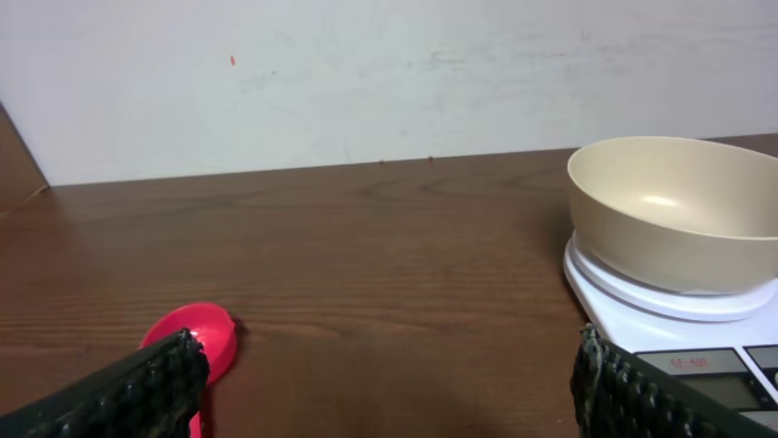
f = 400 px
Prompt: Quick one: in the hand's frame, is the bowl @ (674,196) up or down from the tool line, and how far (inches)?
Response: Down: 2.7 inches

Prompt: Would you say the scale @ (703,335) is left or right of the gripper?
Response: Right

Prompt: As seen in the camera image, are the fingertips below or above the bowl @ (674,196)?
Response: Below

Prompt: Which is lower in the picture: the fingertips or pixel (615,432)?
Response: Pixel (615,432)

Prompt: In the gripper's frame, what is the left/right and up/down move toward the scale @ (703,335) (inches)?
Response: Right: 8.3 inches / down: 4.5 inches

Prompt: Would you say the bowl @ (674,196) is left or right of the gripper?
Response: Right

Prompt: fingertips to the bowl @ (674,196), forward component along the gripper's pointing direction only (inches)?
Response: About 10.4 inches

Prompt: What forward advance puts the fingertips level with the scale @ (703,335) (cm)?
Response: About 13.3 centimeters

